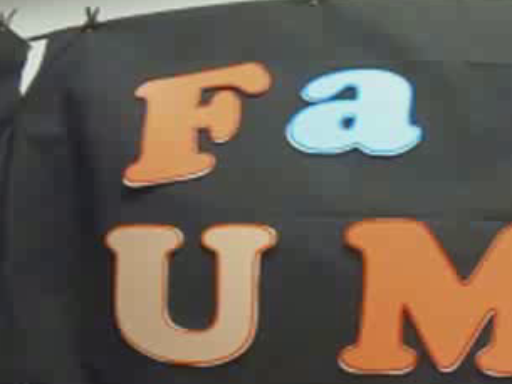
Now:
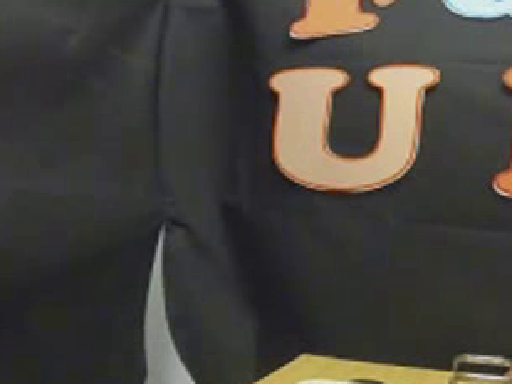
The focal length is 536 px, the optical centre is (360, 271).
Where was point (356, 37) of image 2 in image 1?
[192, 185]
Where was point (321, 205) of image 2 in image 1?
[177, 372]
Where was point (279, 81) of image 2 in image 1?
[115, 239]
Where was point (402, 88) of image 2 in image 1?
[236, 251]
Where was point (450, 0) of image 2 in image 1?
[294, 132]
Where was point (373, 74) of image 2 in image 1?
[207, 235]
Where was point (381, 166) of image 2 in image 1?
[223, 340]
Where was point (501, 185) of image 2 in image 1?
[347, 360]
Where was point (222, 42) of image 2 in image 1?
[67, 182]
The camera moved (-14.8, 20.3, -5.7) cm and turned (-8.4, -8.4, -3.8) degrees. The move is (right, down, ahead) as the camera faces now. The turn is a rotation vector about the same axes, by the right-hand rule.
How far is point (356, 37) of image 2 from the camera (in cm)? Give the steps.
Match in image 1: (192, 185)
Lens distortion: too large to triangulate
Estimated depth ~ 101.6 cm
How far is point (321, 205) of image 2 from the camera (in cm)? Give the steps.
Match in image 1: (177, 372)
Lens distortion: too large to triangulate
Estimated depth ~ 100.4 cm
